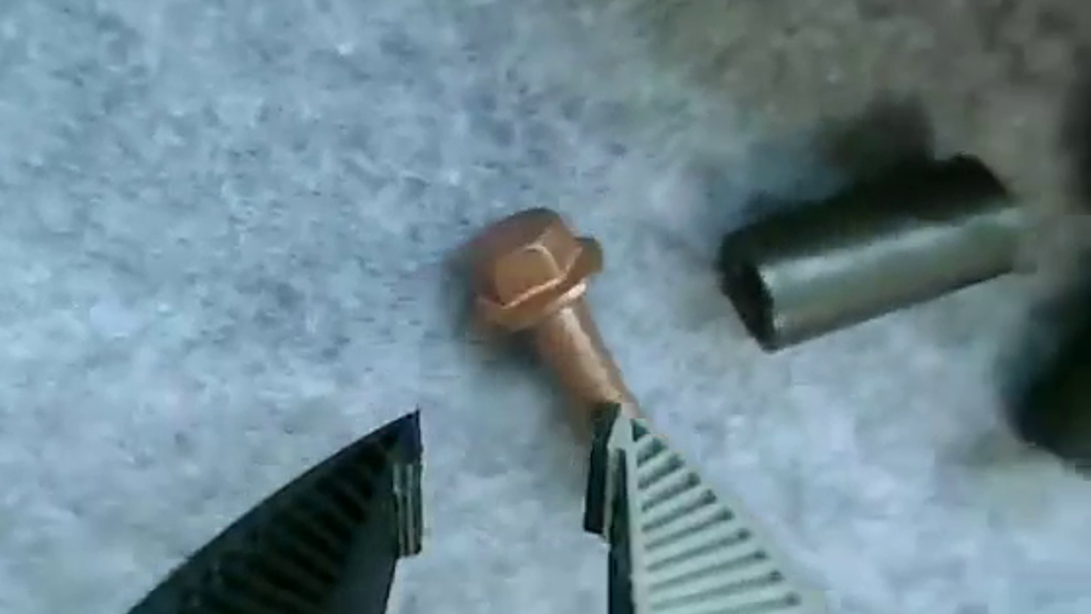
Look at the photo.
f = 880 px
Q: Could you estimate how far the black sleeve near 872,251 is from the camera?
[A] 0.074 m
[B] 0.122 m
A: B
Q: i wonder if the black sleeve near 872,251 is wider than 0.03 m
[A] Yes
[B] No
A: B
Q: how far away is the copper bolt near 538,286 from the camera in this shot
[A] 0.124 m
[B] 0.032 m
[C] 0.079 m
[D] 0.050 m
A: A
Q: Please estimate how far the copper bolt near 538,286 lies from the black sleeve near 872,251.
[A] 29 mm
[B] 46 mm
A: B
